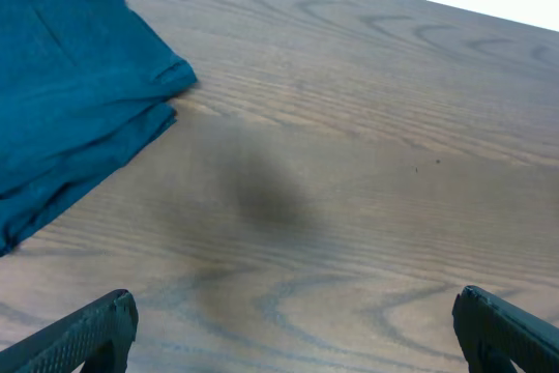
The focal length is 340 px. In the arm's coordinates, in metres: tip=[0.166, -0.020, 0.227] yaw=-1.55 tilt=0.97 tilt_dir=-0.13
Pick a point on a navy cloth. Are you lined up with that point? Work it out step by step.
Navy cloth: at (74, 74)
Spot straight below the gripper: (236, 348)
Offset right in the picture: about -0.202 m
Offset up in the picture: about 0.262 m
Picture right, in the arm's axes = (cos(yaw), sin(yaw)) = (cos(-1.55), sin(-1.55)) = (0.021, -1.000)
Picture up, in the arm's axes = (-sin(yaw), cos(yaw)) = (1.000, 0.021)
Move = offset right * picture right + offset up * picture up = -0.202 * (0.021, -1.000) + 0.262 * (1.000, 0.021) = (0.258, 0.208) m
Target = tip + move = (0.166, -0.020) + (0.258, 0.208) = (0.424, 0.188) m
Length of the move = sqrt(0.258^2 + 0.208^2) = 0.331 m
Lined up (within 0.02 m)? 0.331 >= 0.02, so no
